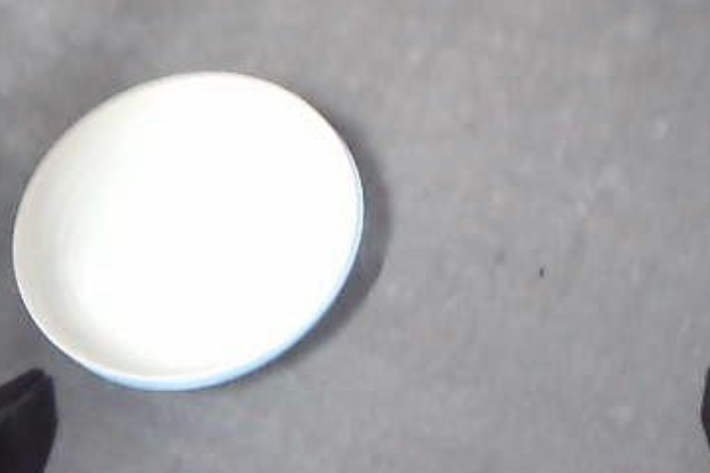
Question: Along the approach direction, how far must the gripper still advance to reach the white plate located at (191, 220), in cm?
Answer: 39.0 cm.

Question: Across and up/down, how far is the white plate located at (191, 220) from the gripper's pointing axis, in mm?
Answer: Left: 114 mm; down: 144 mm.

